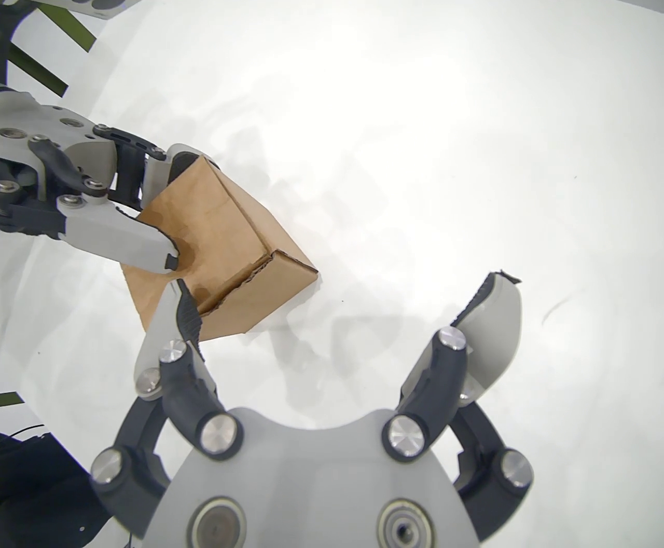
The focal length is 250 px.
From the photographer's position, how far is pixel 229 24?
0.900 feet

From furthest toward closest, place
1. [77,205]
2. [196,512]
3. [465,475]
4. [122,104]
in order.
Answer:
[122,104] → [77,205] → [465,475] → [196,512]

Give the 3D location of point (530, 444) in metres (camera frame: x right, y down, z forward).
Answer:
(0.137, 0.116, 0.143)

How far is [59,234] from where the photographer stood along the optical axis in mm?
101

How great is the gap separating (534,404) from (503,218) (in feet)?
0.413

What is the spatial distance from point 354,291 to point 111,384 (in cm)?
25.4

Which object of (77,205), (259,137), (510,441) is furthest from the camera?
(259,137)

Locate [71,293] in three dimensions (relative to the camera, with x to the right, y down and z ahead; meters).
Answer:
(-0.281, 0.033, 0.269)

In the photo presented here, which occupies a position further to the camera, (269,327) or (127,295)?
(127,295)

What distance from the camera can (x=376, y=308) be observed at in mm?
182

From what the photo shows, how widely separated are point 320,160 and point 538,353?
0.216 metres

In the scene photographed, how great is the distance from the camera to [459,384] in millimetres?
62

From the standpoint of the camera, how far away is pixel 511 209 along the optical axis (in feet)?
0.552

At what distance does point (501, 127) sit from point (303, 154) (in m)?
0.162

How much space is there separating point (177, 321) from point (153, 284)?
2.43 inches

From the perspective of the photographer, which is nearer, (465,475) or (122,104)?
(465,475)

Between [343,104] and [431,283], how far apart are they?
173 mm

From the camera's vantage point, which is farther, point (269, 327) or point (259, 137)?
point (259, 137)

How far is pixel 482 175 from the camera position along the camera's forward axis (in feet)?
0.580

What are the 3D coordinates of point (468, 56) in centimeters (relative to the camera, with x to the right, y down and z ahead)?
(12.8, -17.8, 19.4)

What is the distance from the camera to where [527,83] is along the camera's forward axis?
0.178 meters

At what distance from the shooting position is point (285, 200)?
0.708 feet

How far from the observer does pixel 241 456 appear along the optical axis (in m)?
0.054
